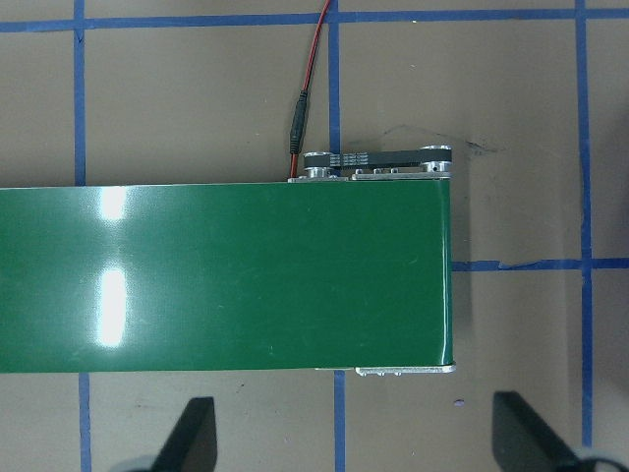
The image puts pixel (98, 119) at a depth of 0.430 m.
By my estimate, pixel (586, 414) is 0.436 m from the camera.
The front-to-back separation from pixel (317, 249) back to pixel (614, 422) is 0.069 m.
